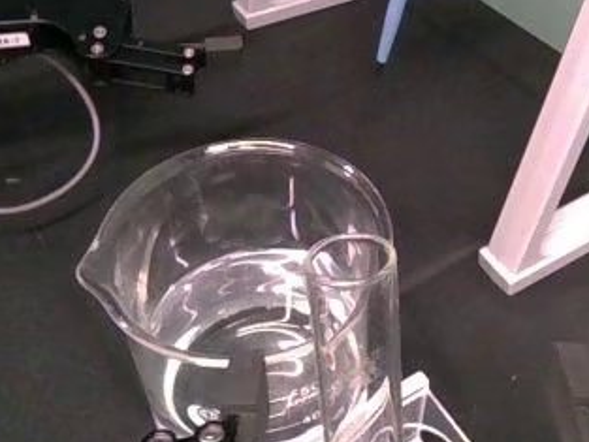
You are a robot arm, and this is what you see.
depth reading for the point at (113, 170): 436 mm
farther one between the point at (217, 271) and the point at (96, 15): the point at (96, 15)
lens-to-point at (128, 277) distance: 249 mm
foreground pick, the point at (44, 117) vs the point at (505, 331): the point at (505, 331)
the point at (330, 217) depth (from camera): 277 mm
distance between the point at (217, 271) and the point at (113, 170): 166 mm
